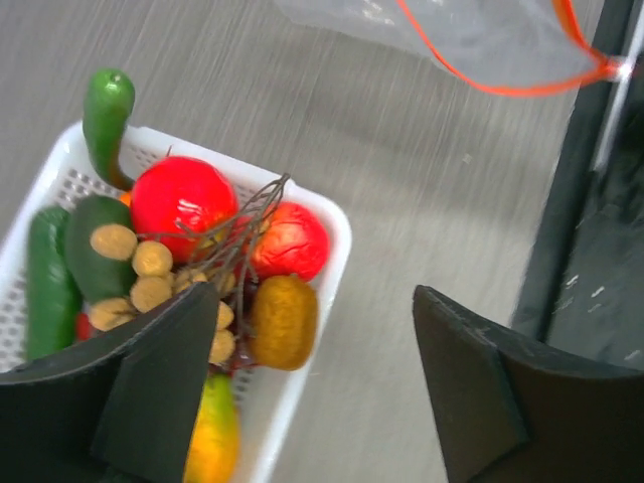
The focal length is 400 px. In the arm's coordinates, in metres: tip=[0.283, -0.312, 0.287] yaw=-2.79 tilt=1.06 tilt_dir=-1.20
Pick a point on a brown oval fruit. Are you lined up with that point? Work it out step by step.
Brown oval fruit: pixel (282, 320)
Spot straight below the gripper: (320, 302)
Gap right in the image: about -0.025 m
Gap up in the image: about -0.012 m
Image right, in the arm's axes = (cos(yaw), sin(yaw)) = (cos(-2.79), sin(-2.79)) = (-0.939, -0.344)
Image up, in the arm's axes = (-sin(yaw), cos(yaw)) = (0.344, -0.939)
Move = gap right * image right + gap up * image up = -0.025 * (-0.939, -0.344) + (-0.012) * (0.344, -0.939) = (0.019, 0.020) m
Goal = tip + move = (0.283, -0.312) + (0.019, 0.020) = (0.302, -0.292) m
Distance to move = sqrt(0.019^2 + 0.020^2) = 0.028 m
Lined up (within 0.02 m)? 0.028 >= 0.02, so no
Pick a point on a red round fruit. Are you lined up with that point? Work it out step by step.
Red round fruit: pixel (185, 196)
Spot straight below the gripper: (320, 302)
Gap right in the image: about -0.095 m
Gap up in the image: about 0.073 m
Image right, in the arm's axes = (cos(yaw), sin(yaw)) = (cos(-2.79), sin(-2.79)) = (-0.939, -0.344)
Image up, in the arm's axes = (-sin(yaw), cos(yaw)) = (0.344, -0.939)
Move = gap right * image right + gap up * image up = -0.095 * (-0.939, -0.344) + 0.073 * (0.344, -0.939) = (0.114, -0.036) m
Goal = tip + move = (0.283, -0.312) + (0.114, -0.036) = (0.397, -0.348) m
Distance to move = sqrt(0.114^2 + (-0.036)^2) = 0.120 m
Lined up (within 0.02 m)? 0.120 >= 0.02, so no
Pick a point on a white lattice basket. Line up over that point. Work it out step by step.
White lattice basket: pixel (337, 227)
Spot straight below the gripper: (320, 302)
Gap right in the image: about 0.013 m
Gap up in the image: about 0.060 m
Image right, in the arm's axes = (cos(yaw), sin(yaw)) = (cos(-2.79), sin(-2.79)) = (-0.939, -0.344)
Image up, in the arm's axes = (-sin(yaw), cos(yaw)) = (0.344, -0.939)
Move = gap right * image right + gap up * image up = 0.013 * (-0.939, -0.344) + 0.060 * (0.344, -0.939) = (0.008, -0.061) m
Goal = tip + move = (0.283, -0.312) + (0.008, -0.061) = (0.291, -0.373) m
Distance to move = sqrt(0.008^2 + (-0.061)^2) = 0.062 m
Lined up before the move (within 0.02 m)? 0.062 >= 0.02, so no
